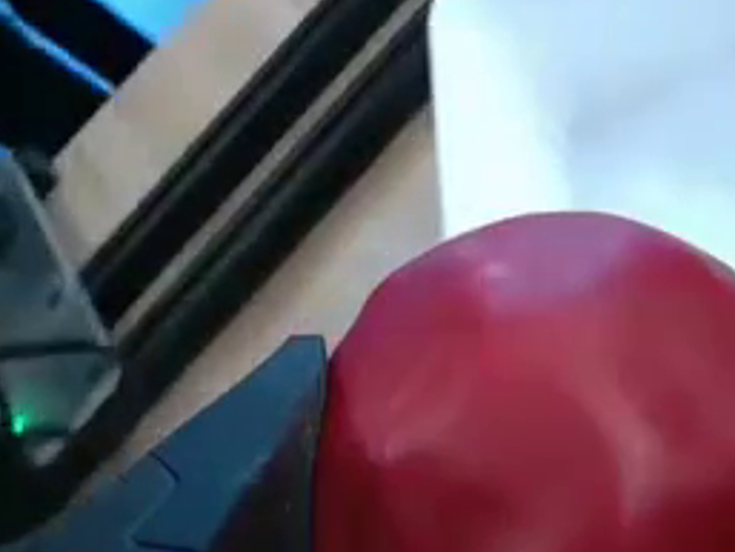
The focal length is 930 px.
Query: What depth does the camera see pixel (722,453) at? Roughly is fine.
Result: about 83 mm
Query: Determine whether pixel (484,41) or pixel (513,350) is closer to the camera.
Result: pixel (513,350)
Query: i need the depth for pixel (370,444)
Roughly is fine.
Result: about 89 mm
Query: Find the distance between pixel (610,95) and the camera. Roughly is fine.
Result: about 305 mm
Query: Depth estimate for pixel (573,201), please. Roughly is fine.
Result: about 304 mm
